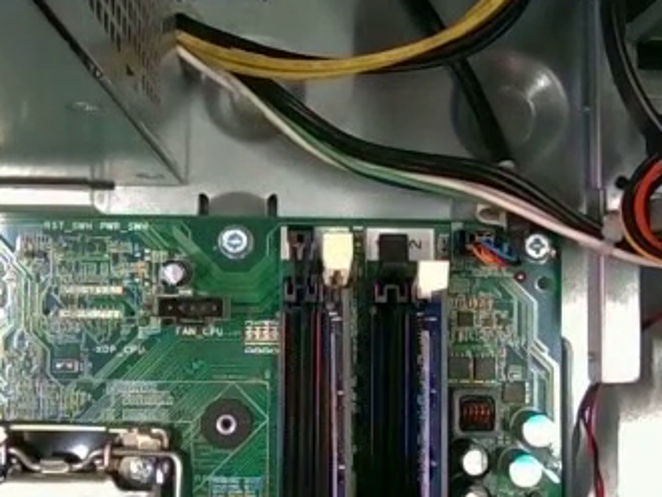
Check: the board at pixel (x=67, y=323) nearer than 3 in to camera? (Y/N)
N.
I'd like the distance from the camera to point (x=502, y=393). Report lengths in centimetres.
18.9
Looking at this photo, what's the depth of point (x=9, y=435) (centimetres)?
18.1
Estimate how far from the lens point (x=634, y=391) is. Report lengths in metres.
0.207
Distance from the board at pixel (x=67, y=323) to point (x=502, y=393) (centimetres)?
10.5
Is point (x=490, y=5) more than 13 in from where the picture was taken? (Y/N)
N.
